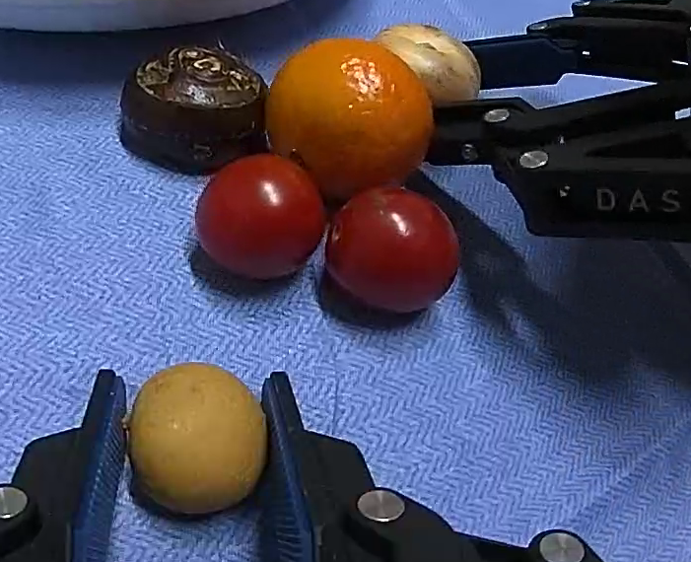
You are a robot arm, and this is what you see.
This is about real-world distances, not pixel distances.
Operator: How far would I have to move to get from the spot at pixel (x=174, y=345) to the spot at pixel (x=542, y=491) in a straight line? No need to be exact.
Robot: 10 cm
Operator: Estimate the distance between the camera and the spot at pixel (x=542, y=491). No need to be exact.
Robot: 14 cm
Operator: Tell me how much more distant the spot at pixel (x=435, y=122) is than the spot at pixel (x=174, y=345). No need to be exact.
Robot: 4 cm
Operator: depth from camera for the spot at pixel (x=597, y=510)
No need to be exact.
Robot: 14 cm
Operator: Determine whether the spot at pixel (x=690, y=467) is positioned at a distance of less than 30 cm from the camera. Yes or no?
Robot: Yes
